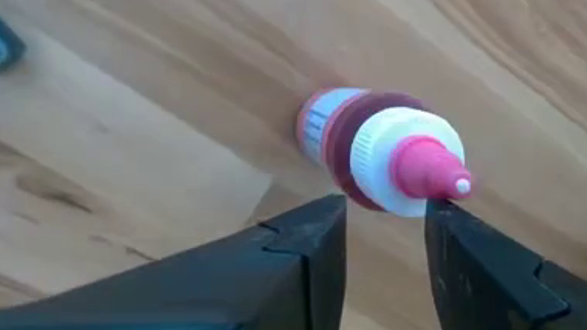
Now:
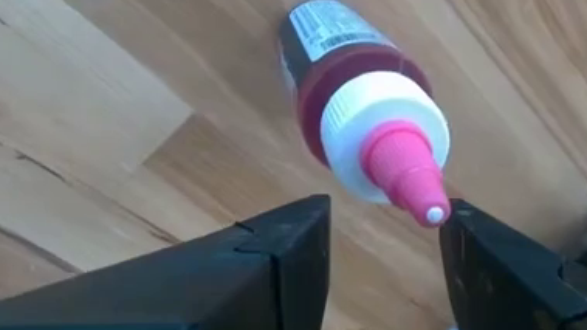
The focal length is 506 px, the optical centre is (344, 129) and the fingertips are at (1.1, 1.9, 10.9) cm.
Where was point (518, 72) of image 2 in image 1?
[551, 90]
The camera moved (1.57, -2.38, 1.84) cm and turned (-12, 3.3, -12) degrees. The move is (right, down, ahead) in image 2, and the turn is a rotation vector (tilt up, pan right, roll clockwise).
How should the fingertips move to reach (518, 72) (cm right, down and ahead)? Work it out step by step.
Same point in image 1: (551, 90)
Lens distortion: small
With the camera's turn undone = (551, 90) rotated by (12, -3.3, 12) degrees = (538, 25)
Shift in y = 25 - 72 = -47 px
Pixels from centre = 25 - 129 = -104 px
Depth = (focal length × move down - pixels from centre × move ahead) / shift = (506 × (-2.38) - (-104) × 1.84) / (-47) = (-1204.28 - (-191.36)) / (-47) = -1012.92 / (-47) = 21.6 cm
Right of the camera = (x - centre x) × depth / focal length = (518 - 344) × 21.6 / 506 = 7.4 cm
Down from the camera = (y - centre y) × depth / focal length = (72 - 129) × 21.6 / 506 = -2.4 cm
From the fingertips = (right, down, depth) - fingertips = (7.4, -2.4, 21.6) - (1.1, 1.9, 10.9) = (6.3, -4.3, 10.7) cm
Between the fingers? no
